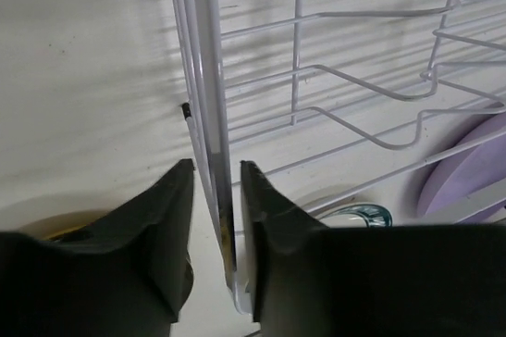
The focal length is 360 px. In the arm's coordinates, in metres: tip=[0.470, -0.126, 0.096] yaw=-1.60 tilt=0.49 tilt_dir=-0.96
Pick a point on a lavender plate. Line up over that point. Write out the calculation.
Lavender plate: pixel (484, 164)
Where the gripper would land: (166, 85)
Gap right in the image ≈ 0.385 m
Gap up in the image ≈ -0.197 m
Image right, in the arm's axes = (cos(yaw), sin(yaw)) = (cos(-1.60), sin(-1.60)) = (-0.029, -1.000)
Image up, in the arm's axes = (-sin(yaw), cos(yaw)) = (1.000, -0.029)
Move = gap right * image right + gap up * image up = 0.385 * (-0.029, -1.000) + (-0.197) * (1.000, -0.029) = (-0.208, -0.379) m
New position = tip + move = (0.470, -0.126) + (-0.208, -0.379) = (0.262, -0.505) m
Length of the move = sqrt((-0.208)^2 + (-0.379)^2) = 0.432 m
Already lined up (within 0.02 m)? 0.432 >= 0.02, so no
